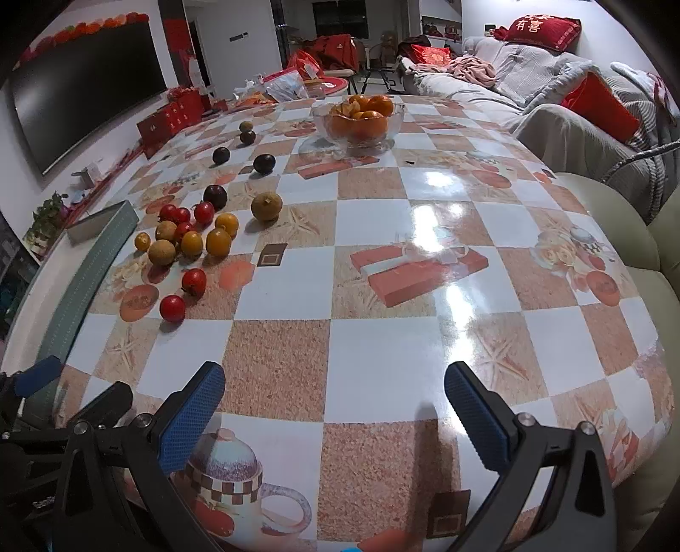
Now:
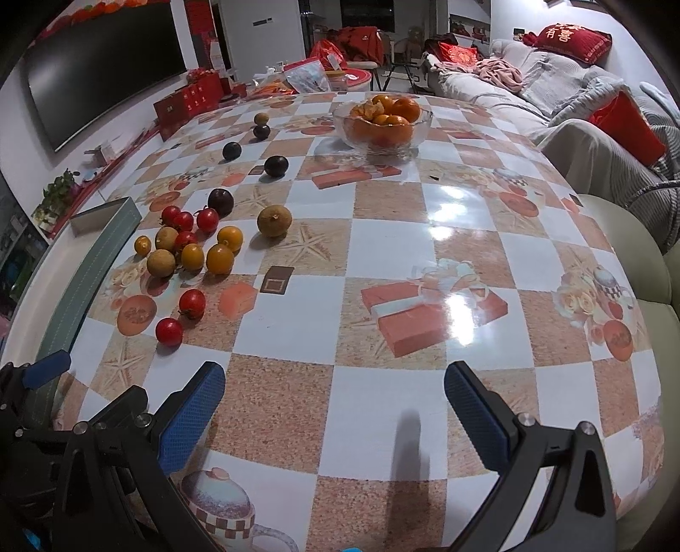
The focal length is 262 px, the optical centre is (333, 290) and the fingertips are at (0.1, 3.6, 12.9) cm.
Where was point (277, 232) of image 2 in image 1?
[269, 215]
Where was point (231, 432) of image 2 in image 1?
[235, 392]
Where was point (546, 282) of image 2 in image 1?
[523, 240]
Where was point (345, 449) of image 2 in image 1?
[349, 394]
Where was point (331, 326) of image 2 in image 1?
[325, 287]
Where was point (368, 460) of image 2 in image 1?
[373, 402]
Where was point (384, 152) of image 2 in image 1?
[363, 144]
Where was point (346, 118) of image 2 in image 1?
[325, 116]
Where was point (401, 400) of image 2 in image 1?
[397, 344]
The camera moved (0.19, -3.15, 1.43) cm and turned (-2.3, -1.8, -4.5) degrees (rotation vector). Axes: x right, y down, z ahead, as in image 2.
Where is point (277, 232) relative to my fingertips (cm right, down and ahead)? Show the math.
In image 1: (269, 215)
Lens distortion: too large to triangulate
Depth by eye ≈ 19.8 cm
Right of the camera ≈ -4.4 cm
Down from the camera ≈ -4.6 cm
From the fingertips = (right, down, depth) − fingertips = (-4.4, -4.6, 19.8) − (0.1, 3.6, 12.9) = (-4.5, -8.2, 6.9) cm
Between the fingers? no
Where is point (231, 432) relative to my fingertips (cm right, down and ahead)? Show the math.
In image 1: (235, 392)
Lens distortion: too large to triangulate
Depth by eye ≈ 12.2 cm
Right of the camera ≈ -5.7 cm
Down from the camera ≈ 7.9 cm
From the fingertips = (right, down, depth) − fingertips = (-5.7, 7.9, 12.2) − (0.1, 3.6, 12.9) = (-5.8, 4.3, -0.7) cm
Between the fingers? no
